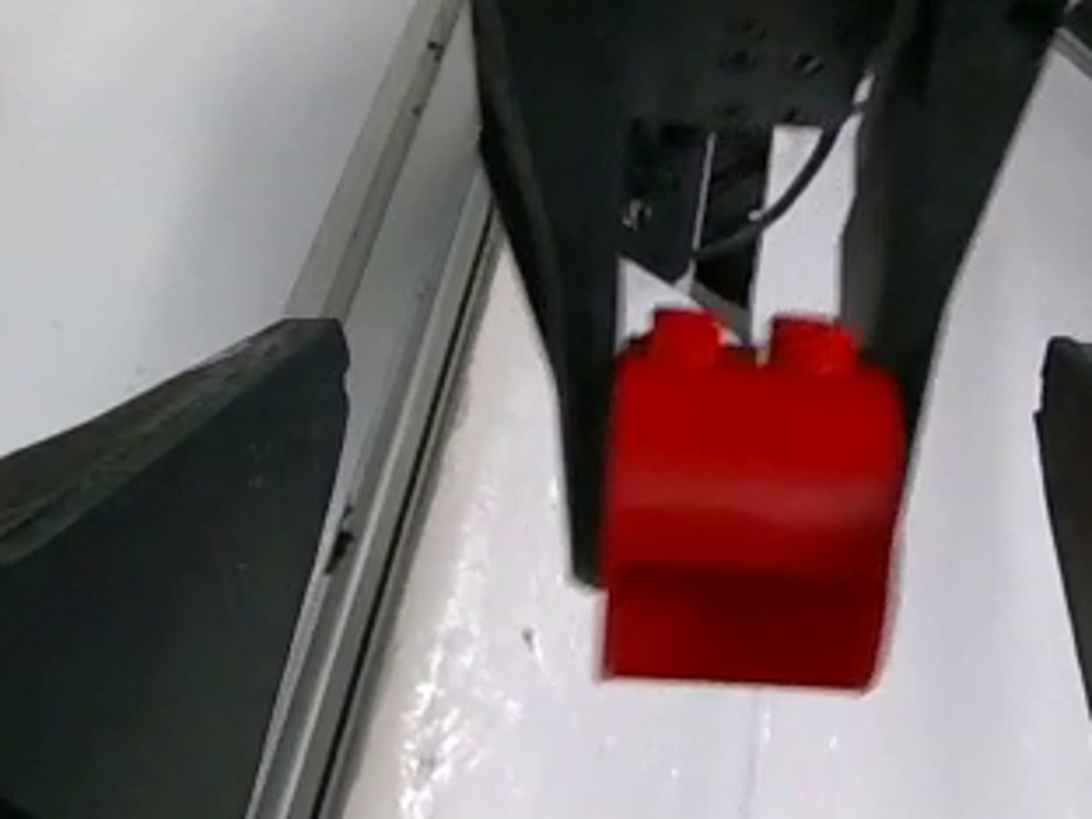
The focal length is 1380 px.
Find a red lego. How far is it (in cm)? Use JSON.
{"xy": [750, 467], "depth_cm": 15.3}
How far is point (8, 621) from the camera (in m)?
0.081
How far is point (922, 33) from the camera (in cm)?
17.1
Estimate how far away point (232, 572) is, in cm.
11.7
